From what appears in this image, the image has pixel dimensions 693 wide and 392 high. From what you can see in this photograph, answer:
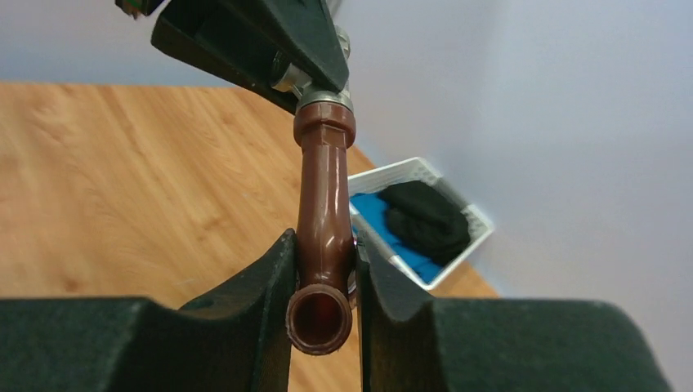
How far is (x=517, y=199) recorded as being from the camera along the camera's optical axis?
641mm

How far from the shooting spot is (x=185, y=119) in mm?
608

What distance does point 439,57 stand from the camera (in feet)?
2.24

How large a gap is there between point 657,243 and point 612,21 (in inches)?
13.29

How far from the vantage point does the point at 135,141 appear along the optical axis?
517 mm

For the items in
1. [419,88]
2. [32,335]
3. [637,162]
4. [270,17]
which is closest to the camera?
[32,335]

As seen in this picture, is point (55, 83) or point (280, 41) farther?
point (55, 83)

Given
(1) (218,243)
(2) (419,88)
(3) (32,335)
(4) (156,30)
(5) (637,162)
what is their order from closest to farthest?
(3) (32,335) < (4) (156,30) < (1) (218,243) < (5) (637,162) < (2) (419,88)

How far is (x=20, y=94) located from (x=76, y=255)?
0.929ft

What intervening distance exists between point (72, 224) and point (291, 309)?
40.3 cm

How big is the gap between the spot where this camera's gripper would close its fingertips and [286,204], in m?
0.43

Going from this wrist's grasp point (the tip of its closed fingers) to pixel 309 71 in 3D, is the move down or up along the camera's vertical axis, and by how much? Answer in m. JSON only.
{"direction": "up", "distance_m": 0.070}

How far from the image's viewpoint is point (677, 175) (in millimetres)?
498

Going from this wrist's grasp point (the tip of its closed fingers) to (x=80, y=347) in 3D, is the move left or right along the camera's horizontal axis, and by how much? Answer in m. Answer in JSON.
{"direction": "left", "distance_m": 0.018}

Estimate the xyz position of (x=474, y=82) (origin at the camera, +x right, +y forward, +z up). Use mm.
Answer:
(244, 650, 208)

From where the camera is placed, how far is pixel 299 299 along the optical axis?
108 mm

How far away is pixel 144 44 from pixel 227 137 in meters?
0.21

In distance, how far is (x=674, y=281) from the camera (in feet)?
1.71

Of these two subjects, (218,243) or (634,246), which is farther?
(634,246)

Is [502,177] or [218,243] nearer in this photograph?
[218,243]

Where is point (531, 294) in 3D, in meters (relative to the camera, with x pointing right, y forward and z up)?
(0.353, 0.654, -0.188)

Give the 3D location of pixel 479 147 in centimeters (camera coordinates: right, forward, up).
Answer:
(25.9, 66.7, 8.9)

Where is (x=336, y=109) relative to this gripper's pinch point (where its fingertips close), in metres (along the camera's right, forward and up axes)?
(0.003, 0.000, 0.056)

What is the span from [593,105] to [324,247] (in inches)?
23.54

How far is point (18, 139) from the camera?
1.416 ft

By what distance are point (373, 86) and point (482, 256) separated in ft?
1.42

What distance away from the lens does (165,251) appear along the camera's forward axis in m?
0.42
